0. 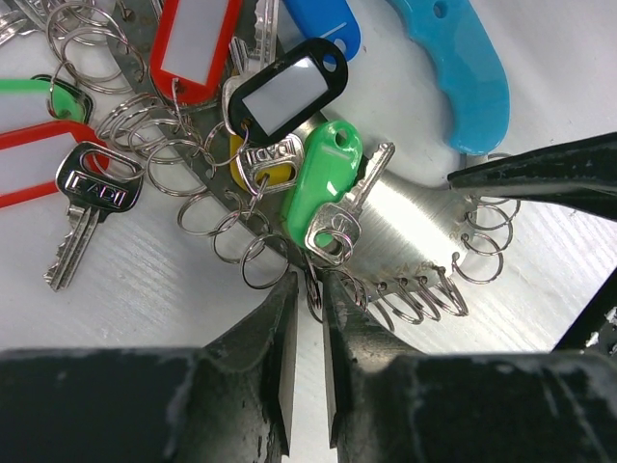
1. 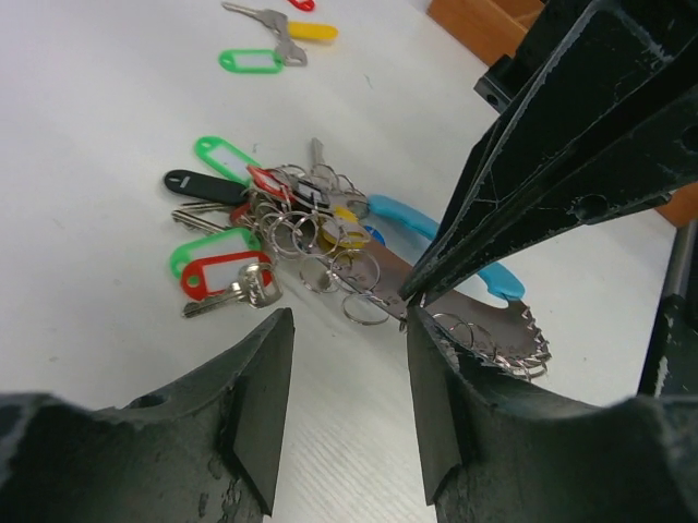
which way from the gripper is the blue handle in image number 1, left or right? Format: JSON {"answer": "right"}
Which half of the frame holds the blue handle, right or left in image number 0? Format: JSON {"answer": "right"}
